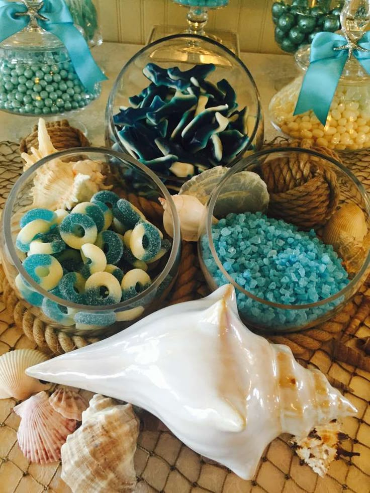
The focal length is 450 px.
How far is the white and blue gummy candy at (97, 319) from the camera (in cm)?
37.3
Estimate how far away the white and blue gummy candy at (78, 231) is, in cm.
39.1
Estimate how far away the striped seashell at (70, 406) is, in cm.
37.5
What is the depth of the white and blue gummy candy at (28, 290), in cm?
38.6
